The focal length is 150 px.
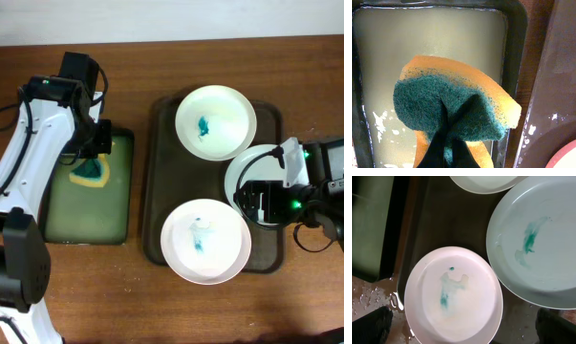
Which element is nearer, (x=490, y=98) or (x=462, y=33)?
(x=490, y=98)

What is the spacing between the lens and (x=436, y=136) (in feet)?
0.266

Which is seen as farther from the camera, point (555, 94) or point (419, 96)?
point (555, 94)

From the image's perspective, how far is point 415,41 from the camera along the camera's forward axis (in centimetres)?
16.9

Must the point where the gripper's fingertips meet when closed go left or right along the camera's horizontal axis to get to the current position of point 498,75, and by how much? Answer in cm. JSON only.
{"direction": "right", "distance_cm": 5.3}

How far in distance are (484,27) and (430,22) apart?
60mm

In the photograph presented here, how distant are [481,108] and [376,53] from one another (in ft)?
0.483

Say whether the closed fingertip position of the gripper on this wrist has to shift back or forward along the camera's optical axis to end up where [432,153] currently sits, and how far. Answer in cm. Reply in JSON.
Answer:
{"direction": "back", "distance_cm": 3.1}

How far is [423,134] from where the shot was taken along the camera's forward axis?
3.91 inches

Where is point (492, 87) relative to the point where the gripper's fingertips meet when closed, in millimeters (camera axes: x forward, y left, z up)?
(1, -27, 32)

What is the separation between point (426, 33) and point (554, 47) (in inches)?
6.21

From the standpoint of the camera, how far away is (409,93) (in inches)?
3.45

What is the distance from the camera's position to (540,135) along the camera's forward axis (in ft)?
0.775

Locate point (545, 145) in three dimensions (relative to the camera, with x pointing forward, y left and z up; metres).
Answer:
(0.243, -0.124, -0.095)

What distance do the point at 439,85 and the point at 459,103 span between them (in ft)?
0.053

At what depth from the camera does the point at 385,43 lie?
0.545 feet

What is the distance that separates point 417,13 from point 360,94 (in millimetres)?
124

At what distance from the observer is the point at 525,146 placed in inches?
9.45

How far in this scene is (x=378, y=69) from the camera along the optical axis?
174mm

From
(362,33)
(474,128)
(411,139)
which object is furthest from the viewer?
(411,139)

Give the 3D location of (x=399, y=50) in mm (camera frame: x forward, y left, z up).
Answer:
(170, 76, 39)

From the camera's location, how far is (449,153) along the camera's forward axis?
0.273 ft

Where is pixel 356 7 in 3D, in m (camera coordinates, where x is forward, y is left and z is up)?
(0.149, 0.113, 0.081)

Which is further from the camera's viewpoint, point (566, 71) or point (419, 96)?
point (566, 71)

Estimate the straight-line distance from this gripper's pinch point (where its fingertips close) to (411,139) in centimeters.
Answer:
13.9

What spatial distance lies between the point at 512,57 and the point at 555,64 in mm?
62

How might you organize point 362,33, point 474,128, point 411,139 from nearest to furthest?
point 474,128, point 362,33, point 411,139
